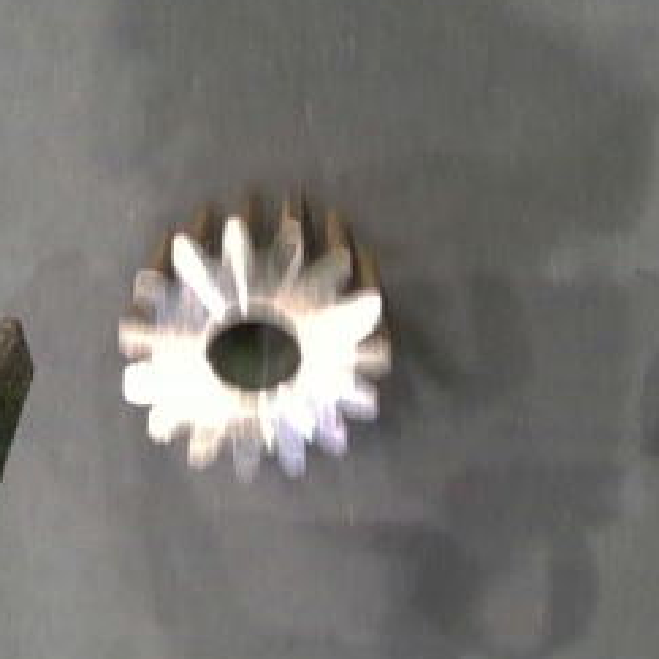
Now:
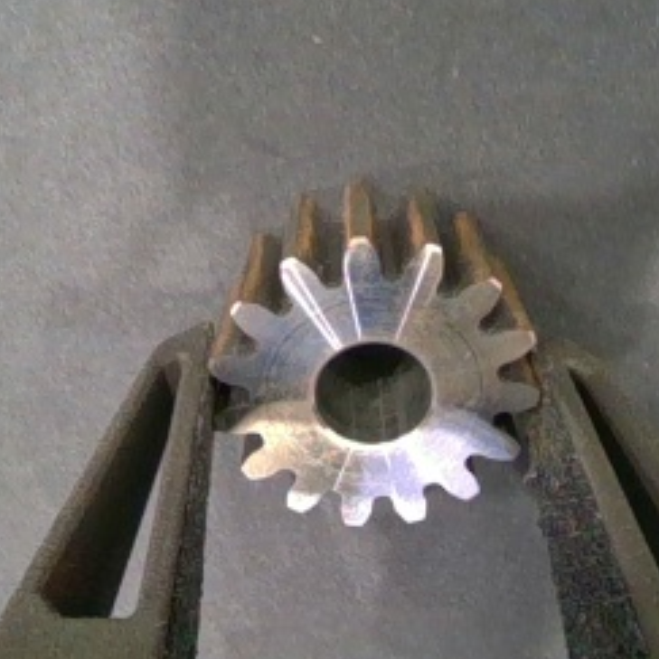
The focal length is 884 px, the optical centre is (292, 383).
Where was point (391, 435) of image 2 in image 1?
[267, 401]
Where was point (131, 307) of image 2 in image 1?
[59, 312]
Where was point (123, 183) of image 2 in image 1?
[46, 208]
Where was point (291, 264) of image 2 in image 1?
[177, 265]
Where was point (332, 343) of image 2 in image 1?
[212, 327]
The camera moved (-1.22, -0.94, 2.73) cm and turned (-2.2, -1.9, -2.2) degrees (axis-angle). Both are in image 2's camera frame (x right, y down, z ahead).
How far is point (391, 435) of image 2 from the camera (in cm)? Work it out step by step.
Same point in image 1: (267, 401)
Lens distortion: small
With the camera's turn undone = (267, 401) rotated by (2.2, 1.9, 2.2) degrees = (296, 367)
Disparity in x = 296 - 391 = -95 px
Pixels from centre = 296 - 292 = 4 px
Depth = (focal length · move right - pixels from centre · move ahead) / disparity = (884 · (-1.22) - 4 · 2.73) / (-95) = (-1078.48 - 10.92) / (-95) = -1089.4 / (-95) = 11.5 cm
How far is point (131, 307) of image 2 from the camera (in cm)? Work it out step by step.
Same point in image 1: (59, 312)
Lens distortion: small
With the camera's turn undone = (59, 312) rotated by (2.2, 1.9, 2.2) degrees = (93, 270)
Disparity in x = 93 - 131 = -38 px
Pixels from centre = 93 - 292 = -199 px
Depth = (focal length · move right - pixels from centre · move ahead) / disparity = (884 · (-1.22) - (-199) · 2.73) / (-38) = (-1078.48 - (-543.27)) / (-38) = -535.21 / (-38) = 14.1 cm
